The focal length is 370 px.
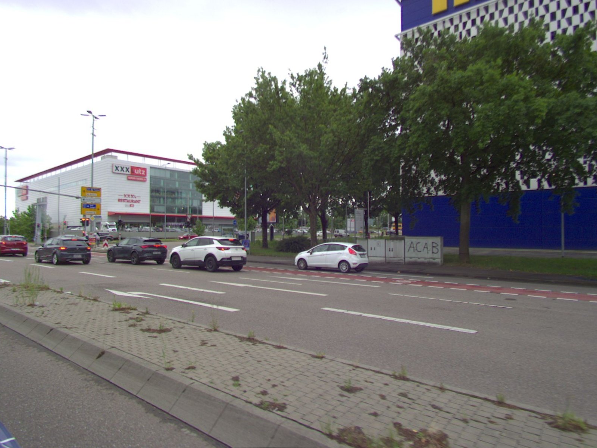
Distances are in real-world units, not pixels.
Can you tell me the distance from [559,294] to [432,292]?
3.94 meters

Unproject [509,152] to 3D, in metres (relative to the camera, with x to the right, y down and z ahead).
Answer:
(10.31, -3.45, 19.10)

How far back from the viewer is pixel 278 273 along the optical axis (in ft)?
57.4

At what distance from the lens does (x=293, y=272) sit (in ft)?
59.6

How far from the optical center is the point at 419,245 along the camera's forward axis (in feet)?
72.3

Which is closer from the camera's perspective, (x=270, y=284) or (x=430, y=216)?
(x=270, y=284)

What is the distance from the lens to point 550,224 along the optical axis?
30.9 metres

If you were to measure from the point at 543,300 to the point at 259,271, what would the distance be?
11.3 m

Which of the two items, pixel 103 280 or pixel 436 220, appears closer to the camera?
pixel 103 280

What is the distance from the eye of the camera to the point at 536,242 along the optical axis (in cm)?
3137

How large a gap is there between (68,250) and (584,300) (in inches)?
827

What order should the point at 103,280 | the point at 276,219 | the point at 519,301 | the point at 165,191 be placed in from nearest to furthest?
the point at 519,301 → the point at 103,280 → the point at 276,219 → the point at 165,191

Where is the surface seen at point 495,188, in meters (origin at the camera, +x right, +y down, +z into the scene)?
(12.35, -2.19, 24.47)

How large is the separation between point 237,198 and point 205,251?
23121 mm

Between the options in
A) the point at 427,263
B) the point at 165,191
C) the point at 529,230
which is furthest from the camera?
the point at 165,191

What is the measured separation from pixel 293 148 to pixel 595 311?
16466mm

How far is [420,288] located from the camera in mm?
12478

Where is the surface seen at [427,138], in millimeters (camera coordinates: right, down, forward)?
(5938, -3860, 17762)

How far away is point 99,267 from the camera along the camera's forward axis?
18.4 meters

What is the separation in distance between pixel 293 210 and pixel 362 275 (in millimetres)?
27361

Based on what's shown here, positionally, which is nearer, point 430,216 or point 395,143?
point 395,143

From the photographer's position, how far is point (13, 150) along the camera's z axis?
174ft

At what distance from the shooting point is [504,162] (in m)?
21.6
